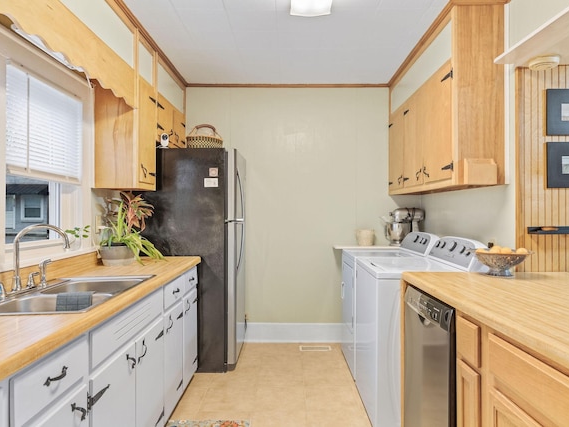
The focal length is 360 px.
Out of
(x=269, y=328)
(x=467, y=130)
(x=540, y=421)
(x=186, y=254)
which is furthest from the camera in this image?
(x=269, y=328)

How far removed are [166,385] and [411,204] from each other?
8.98ft

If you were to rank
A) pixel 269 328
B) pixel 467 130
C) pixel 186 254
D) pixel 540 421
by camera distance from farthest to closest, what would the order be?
pixel 269 328 > pixel 186 254 > pixel 467 130 > pixel 540 421

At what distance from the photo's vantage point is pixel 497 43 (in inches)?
83.6

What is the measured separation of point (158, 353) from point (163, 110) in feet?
6.35

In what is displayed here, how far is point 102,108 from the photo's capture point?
246 centimetres

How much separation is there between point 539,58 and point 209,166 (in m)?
2.19

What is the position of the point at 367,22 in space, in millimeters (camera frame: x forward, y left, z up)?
(2432, -560, 1288)

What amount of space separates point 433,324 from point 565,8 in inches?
59.9

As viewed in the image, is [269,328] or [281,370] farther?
[269,328]

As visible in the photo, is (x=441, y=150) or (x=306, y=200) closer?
(x=441, y=150)

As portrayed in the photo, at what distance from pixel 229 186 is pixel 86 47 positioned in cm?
135

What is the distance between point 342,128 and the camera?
365cm

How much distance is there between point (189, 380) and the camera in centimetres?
264

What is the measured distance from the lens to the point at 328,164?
3.66m

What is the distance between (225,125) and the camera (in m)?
3.64

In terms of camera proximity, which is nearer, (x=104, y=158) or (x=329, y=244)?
(x=104, y=158)

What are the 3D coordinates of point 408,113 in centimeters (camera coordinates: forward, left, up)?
(299, -103, 83)

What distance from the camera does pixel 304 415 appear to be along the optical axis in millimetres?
2321

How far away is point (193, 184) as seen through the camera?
113 inches

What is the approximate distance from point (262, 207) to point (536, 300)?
262cm

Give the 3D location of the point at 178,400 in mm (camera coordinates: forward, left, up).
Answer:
(2415, 707, -1248)

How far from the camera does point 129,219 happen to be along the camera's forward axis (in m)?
2.57
